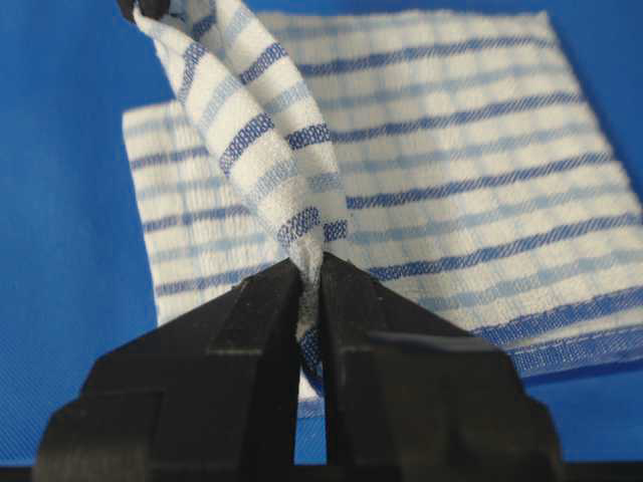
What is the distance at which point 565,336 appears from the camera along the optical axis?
0.748 feet

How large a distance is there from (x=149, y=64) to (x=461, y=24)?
136 millimetres

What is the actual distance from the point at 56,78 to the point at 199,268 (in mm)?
118

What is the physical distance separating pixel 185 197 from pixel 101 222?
3.6cm

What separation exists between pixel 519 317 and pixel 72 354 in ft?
0.535

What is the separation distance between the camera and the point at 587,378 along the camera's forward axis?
0.736 feet

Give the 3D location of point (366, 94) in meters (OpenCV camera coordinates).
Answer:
(0.020, -0.063, 0.264)

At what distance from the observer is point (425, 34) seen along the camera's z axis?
271mm

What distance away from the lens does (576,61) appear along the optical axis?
27.2 centimetres

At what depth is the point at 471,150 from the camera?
251mm

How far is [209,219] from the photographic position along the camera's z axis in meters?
0.253

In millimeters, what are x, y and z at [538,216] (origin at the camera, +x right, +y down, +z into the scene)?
(82, -13, 242)

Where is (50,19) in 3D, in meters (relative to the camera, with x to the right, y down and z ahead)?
(-0.124, -0.107, 0.303)

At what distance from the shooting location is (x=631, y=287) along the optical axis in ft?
0.758

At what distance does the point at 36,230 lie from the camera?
0.861ft

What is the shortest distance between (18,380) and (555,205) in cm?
20.9

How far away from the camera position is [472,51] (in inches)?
10.49

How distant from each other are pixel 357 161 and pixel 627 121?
11.0cm
